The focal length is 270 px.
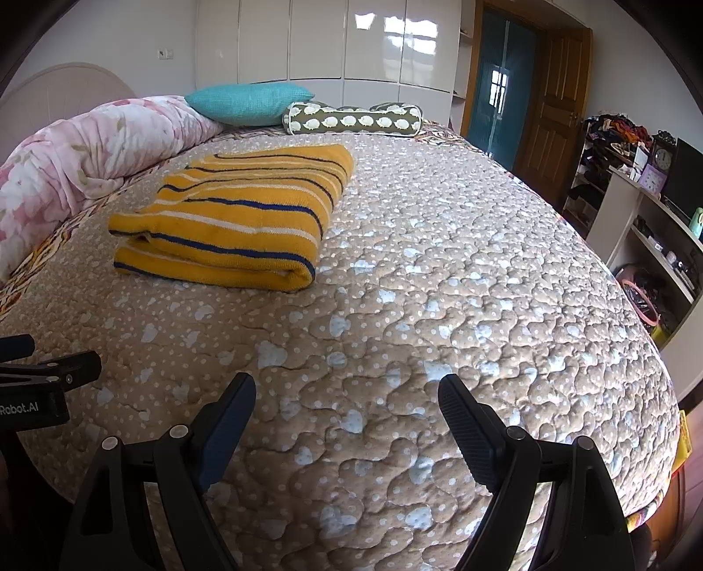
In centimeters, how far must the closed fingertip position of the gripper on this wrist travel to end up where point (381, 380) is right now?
2.4

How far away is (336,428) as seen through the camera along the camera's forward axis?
0.123 m

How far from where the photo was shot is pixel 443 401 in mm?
106

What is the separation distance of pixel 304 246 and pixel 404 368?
0.335 ft

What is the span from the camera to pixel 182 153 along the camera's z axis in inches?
25.34

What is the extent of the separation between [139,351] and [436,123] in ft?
4.691

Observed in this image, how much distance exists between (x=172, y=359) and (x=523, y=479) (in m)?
0.181

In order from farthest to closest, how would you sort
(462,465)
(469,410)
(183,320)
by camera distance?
(183,320), (462,465), (469,410)

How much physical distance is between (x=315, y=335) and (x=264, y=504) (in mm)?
102

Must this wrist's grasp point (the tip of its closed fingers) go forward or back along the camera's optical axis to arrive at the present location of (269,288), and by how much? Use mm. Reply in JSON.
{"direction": "forward", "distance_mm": 57}

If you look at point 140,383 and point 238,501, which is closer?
point 238,501

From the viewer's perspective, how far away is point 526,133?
2.134 metres

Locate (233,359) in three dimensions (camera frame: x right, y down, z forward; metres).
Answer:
(-0.066, 0.033, 0.145)

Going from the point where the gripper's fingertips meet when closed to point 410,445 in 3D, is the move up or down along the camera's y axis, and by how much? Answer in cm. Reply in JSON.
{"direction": "down", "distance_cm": 3.5}

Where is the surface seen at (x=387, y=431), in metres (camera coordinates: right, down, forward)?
(0.020, 0.065, 0.123)

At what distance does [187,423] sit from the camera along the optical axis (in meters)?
0.114

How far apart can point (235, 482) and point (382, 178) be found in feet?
1.335

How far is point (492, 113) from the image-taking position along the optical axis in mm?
2182

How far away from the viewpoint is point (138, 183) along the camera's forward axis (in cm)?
42.9

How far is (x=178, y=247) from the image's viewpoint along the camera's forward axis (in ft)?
0.602

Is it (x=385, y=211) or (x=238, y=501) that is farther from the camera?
(x=385, y=211)

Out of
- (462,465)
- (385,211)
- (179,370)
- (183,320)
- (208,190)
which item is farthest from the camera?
(385,211)

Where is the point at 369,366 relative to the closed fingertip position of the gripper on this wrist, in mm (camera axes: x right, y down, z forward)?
(12, 0, 21)

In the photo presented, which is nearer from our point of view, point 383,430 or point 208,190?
point 383,430

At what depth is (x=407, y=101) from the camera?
165.7 centimetres

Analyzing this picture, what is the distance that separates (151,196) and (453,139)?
97.9cm

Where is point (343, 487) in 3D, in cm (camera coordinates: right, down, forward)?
(-0.2, 8.5, 10.3)
